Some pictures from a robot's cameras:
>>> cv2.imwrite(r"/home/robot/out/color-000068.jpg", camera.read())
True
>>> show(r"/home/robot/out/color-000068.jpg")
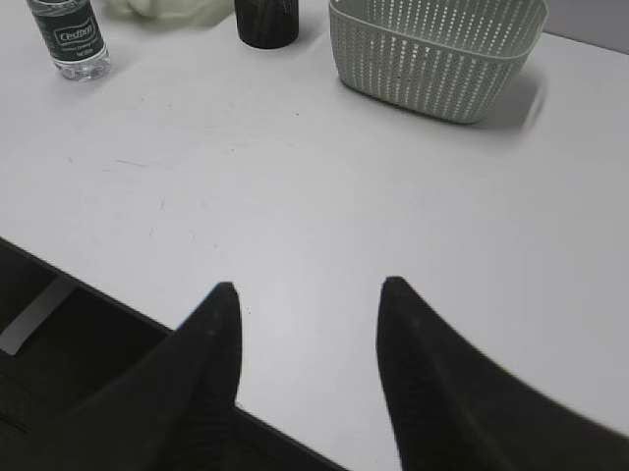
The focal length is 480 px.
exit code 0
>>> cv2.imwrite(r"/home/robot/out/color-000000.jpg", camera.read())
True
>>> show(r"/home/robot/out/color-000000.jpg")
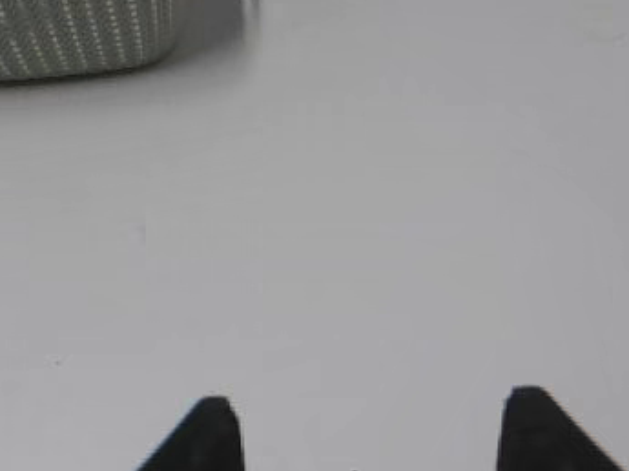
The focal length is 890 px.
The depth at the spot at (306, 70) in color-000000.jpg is 526mm.
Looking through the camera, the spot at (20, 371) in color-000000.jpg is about 402mm away.
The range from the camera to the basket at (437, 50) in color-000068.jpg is 455mm.
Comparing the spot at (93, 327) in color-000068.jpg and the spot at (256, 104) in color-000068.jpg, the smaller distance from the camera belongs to the spot at (256, 104) in color-000068.jpg.
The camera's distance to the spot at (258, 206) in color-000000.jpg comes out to 458mm.
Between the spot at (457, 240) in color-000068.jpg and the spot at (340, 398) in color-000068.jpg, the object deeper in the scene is the spot at (457, 240) in color-000068.jpg.
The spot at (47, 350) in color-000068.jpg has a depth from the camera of 1101mm.
